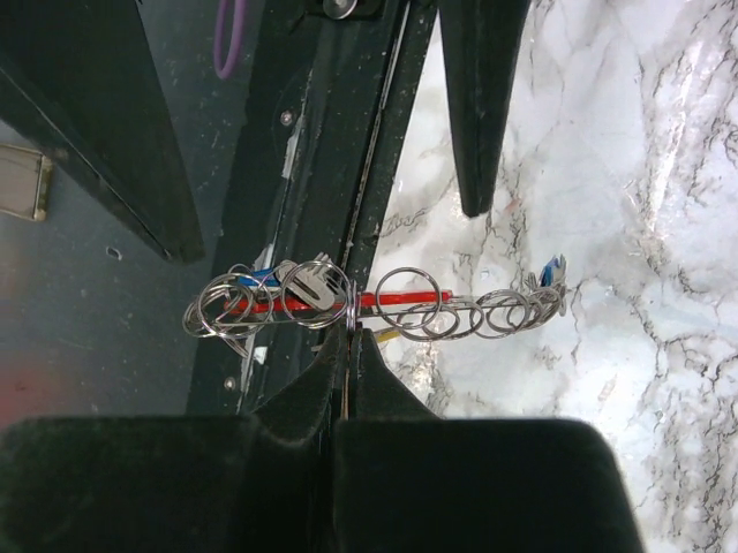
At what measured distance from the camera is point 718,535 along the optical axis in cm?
26.8

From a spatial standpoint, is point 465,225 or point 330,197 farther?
point 330,197

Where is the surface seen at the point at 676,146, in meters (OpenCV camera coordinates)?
(0.186, -0.081, 0.273)

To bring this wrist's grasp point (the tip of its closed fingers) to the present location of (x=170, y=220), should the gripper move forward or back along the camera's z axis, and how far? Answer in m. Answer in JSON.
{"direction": "back", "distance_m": 0.051}

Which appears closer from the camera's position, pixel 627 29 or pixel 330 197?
pixel 627 29

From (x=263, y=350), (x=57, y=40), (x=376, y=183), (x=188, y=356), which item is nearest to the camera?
(x=57, y=40)

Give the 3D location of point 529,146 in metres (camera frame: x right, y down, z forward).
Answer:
(0.108, -0.090, 0.308)

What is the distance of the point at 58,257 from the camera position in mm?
511

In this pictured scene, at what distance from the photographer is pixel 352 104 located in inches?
14.25

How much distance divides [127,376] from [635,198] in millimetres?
483

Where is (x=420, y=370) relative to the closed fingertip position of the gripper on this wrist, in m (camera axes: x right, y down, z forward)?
(0.042, 0.049, 0.193)

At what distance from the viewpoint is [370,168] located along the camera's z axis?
36.0 centimetres

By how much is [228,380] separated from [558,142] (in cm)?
33.3

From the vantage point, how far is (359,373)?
103 millimetres

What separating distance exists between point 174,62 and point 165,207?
1.367ft

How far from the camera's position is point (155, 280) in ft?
1.47

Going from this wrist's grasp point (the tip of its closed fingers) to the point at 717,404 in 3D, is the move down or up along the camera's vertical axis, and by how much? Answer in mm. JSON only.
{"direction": "down", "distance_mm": 56}

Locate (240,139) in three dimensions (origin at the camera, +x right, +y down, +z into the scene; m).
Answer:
(-0.118, -0.124, 0.403)

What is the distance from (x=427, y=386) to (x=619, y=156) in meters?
0.20

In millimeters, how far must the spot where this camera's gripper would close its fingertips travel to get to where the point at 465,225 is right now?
200

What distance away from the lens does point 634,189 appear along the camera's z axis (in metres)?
0.28

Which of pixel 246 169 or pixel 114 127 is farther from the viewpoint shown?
pixel 246 169

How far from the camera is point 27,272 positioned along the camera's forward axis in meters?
0.53

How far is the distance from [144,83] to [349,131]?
28.4 centimetres

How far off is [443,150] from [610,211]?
12.1 cm

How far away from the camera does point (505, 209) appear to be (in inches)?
12.39

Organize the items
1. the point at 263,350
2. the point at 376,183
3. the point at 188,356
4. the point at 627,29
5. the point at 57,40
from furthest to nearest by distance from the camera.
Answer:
1. the point at 188,356
2. the point at 263,350
3. the point at 376,183
4. the point at 627,29
5. the point at 57,40
